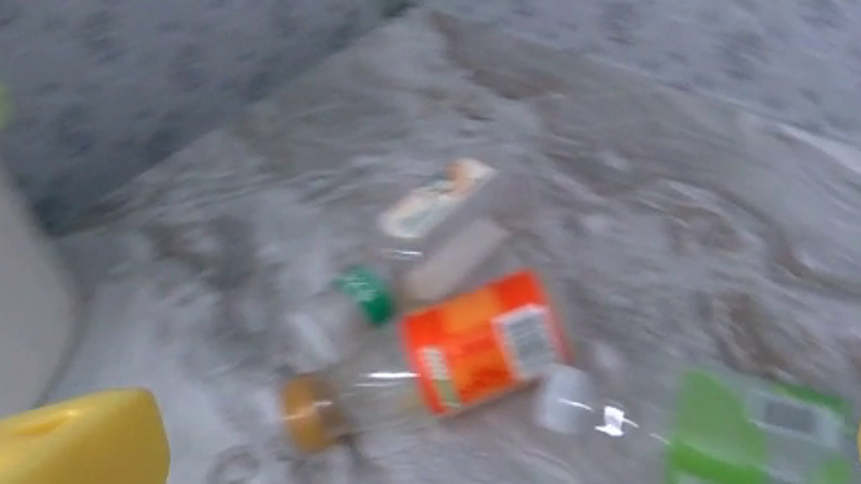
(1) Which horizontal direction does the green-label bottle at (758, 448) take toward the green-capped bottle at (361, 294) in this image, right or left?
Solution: left
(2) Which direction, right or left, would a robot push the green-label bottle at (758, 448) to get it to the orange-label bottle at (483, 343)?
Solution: left
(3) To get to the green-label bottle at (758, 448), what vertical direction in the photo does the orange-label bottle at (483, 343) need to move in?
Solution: down
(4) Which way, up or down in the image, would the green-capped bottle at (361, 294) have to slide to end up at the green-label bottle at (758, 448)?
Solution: down
